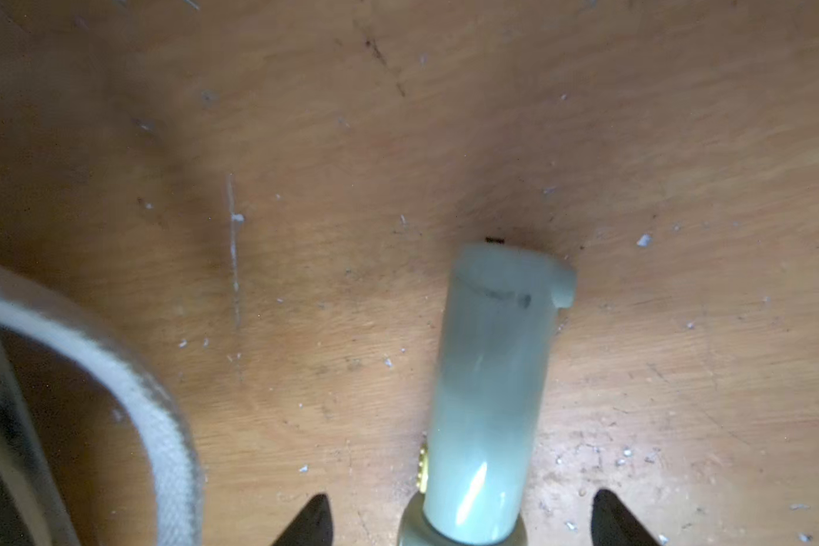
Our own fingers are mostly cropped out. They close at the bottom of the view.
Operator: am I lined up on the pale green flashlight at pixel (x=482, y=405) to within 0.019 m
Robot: yes
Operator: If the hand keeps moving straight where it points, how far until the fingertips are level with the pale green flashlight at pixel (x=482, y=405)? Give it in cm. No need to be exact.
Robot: about 3 cm
